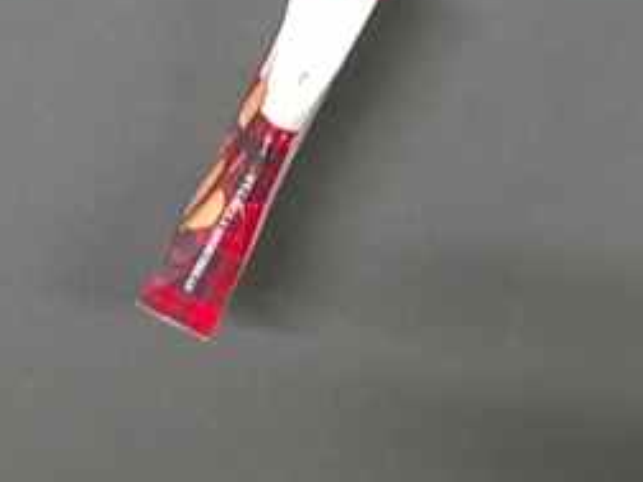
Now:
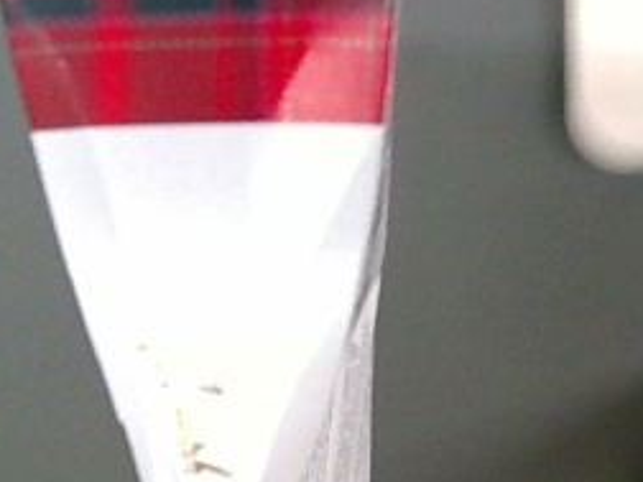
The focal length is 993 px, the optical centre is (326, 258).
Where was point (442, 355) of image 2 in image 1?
out of view
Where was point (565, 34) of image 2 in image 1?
out of view
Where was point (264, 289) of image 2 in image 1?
out of view
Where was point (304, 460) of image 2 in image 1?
moved
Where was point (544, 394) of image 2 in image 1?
out of view
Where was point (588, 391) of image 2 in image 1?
out of view
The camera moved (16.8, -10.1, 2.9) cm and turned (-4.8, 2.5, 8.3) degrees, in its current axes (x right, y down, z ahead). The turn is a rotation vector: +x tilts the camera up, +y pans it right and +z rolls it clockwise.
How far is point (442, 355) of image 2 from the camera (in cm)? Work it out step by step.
In image 1: out of view, so can't triangulate
Depth by eye ≈ 56.2 cm
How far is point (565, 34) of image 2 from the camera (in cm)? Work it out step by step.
In image 1: out of view, so can't triangulate
Depth by eye ≈ 49.6 cm
